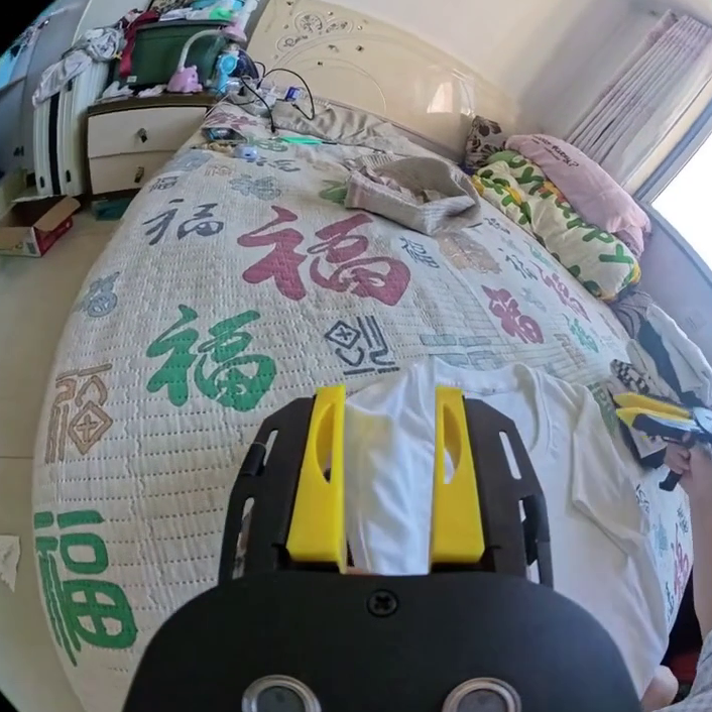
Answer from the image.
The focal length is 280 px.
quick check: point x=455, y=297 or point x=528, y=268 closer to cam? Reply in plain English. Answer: Of point x=455, y=297 and point x=528, y=268, the lower depth value goes to point x=455, y=297.
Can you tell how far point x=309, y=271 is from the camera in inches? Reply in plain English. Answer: From the lens, point x=309, y=271 is about 13.3 inches away.
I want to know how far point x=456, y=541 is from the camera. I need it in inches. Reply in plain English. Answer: In camera coordinates, point x=456, y=541 has a depth of 2.2 inches.
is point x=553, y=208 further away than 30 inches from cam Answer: Yes.
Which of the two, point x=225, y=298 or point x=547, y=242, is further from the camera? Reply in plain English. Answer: As for point x=225, y=298 and point x=547, y=242, the farther away is point x=547, y=242.
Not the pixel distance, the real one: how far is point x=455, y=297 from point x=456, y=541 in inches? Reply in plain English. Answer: The actual distance between point x=455, y=297 and point x=456, y=541 is close to 15.2 inches.
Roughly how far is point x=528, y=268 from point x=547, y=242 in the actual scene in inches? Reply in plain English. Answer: A string stretched from point x=528, y=268 to point x=547, y=242 would measure 22.7 inches.
